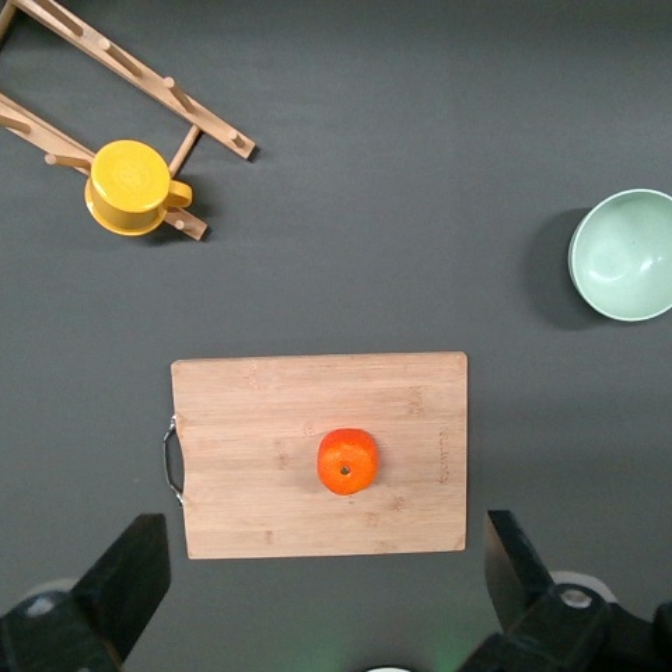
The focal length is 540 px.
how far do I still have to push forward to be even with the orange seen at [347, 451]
397 millimetres more.

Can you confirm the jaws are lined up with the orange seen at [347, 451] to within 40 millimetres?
No.

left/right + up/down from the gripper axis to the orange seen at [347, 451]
Move 6 millimetres to the left and 87 millimetres down.

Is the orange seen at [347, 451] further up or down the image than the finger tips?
In the image, the orange seen at [347, 451] appears further up.

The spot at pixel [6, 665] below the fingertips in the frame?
Yes.

